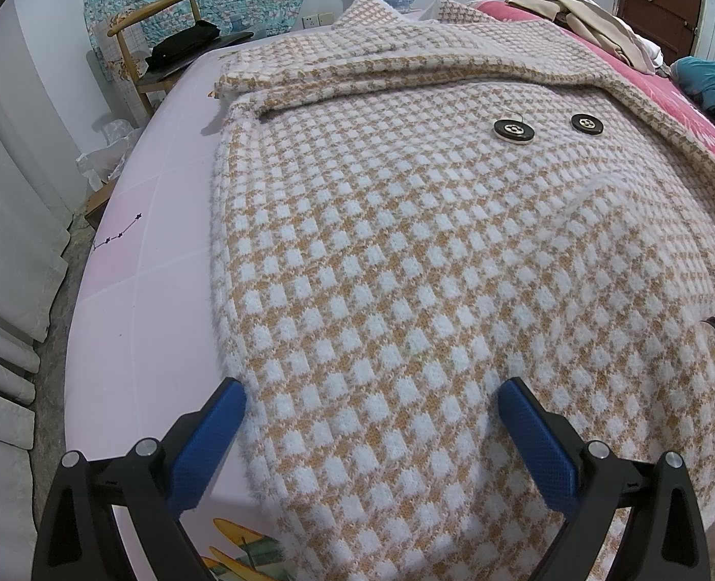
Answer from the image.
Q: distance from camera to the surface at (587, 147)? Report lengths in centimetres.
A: About 14.8cm
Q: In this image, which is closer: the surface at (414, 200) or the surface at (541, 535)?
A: The surface at (541, 535)
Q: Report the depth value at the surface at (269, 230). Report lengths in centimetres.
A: About 14.7cm
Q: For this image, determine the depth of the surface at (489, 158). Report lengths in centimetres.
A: About 15.4cm
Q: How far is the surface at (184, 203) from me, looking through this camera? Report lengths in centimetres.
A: About 17.8cm
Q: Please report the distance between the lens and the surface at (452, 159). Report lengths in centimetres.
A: About 15.5cm
